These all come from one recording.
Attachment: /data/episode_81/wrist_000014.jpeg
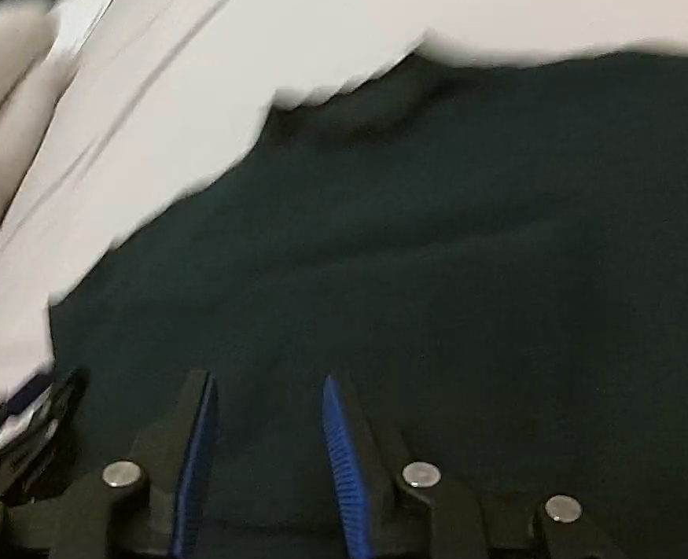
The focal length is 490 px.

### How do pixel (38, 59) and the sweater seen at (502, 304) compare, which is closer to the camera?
Checking pixel (38, 59) against the sweater seen at (502, 304), the one with less depth is the sweater seen at (502, 304).

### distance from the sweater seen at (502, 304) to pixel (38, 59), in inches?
The sweater seen at (502, 304) and pixel (38, 59) are 39.0 inches apart.

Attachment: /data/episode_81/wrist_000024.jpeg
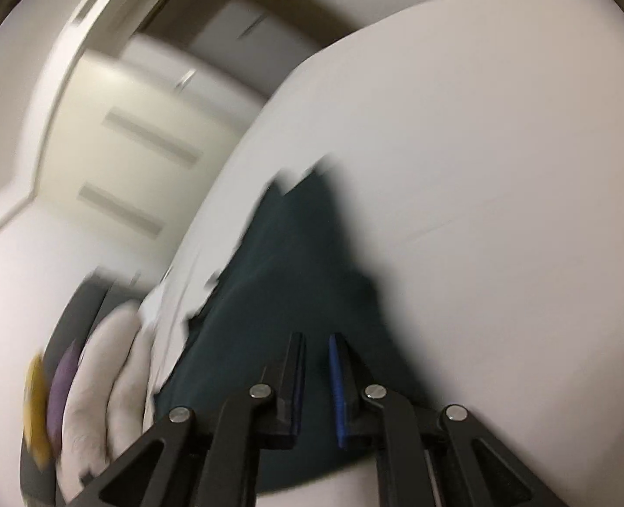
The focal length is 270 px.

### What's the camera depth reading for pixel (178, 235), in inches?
The photo places pixel (178, 235) at a depth of 95.5 inches.

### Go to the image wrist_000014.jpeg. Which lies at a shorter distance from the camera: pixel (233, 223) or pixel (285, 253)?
In the comparison between pixel (233, 223) and pixel (285, 253), the closer to the camera is pixel (285, 253).

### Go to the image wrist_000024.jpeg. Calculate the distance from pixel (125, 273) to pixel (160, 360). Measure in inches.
A straight line from pixel (125, 273) to pixel (160, 360) would be 80.3 inches long.

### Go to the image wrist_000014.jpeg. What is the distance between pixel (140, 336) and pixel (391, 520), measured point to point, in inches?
Between pixel (140, 336) and pixel (391, 520), the distance is 8.7 inches.

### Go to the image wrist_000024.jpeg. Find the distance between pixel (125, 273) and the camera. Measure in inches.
Pixel (125, 273) lies at roughly 83.1 inches from the camera.

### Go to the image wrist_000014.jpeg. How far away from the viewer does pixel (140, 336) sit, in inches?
Measured from the camera, pixel (140, 336) is 10.1 inches away.

